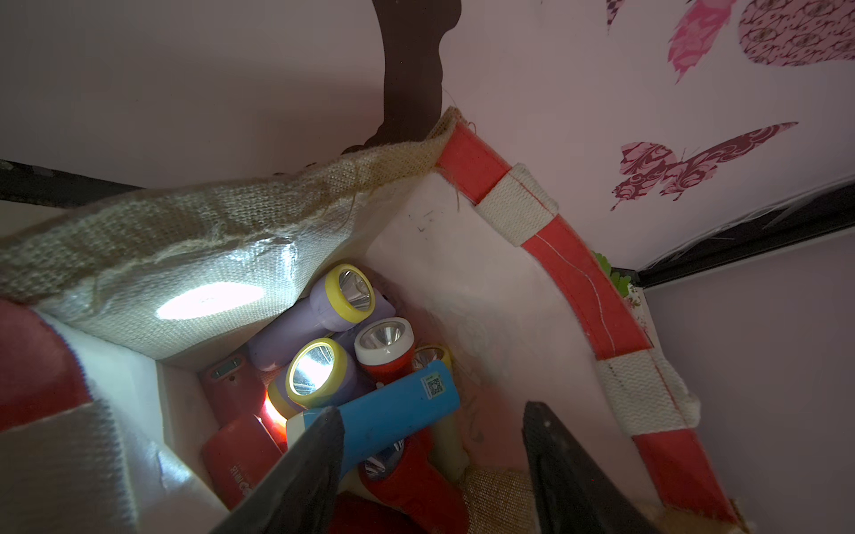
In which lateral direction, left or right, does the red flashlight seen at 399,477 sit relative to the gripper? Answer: Left.
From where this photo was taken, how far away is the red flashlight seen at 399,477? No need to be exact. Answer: 0.21 m.
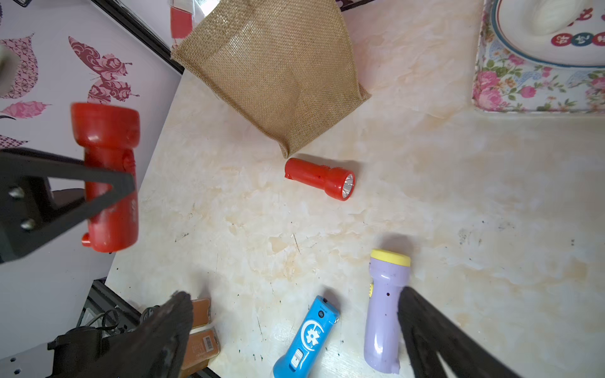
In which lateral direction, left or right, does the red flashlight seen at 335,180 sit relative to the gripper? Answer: Right.
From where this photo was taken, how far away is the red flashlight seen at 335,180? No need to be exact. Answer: 0.32 m.
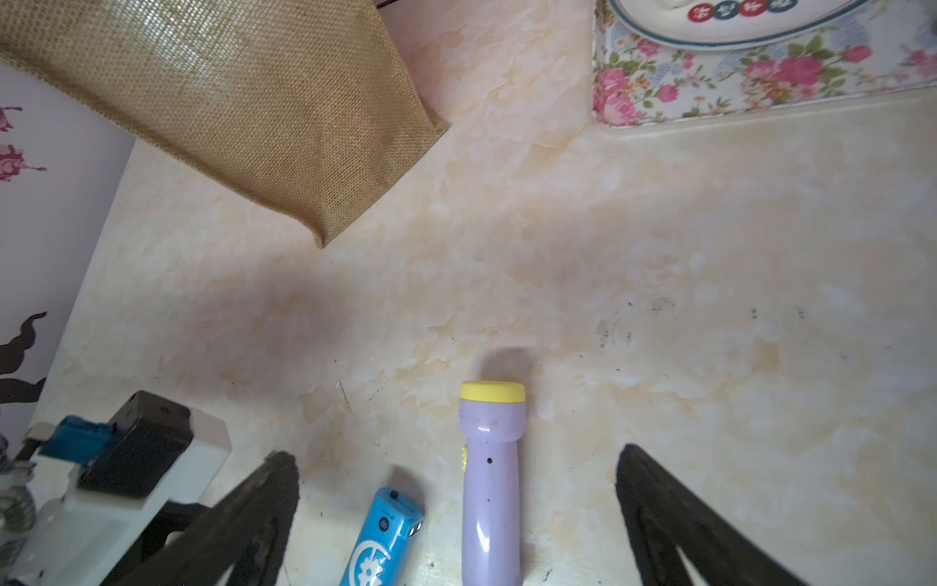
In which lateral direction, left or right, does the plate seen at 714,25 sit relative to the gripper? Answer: Right.
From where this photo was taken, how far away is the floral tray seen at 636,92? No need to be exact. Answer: 0.28 m.
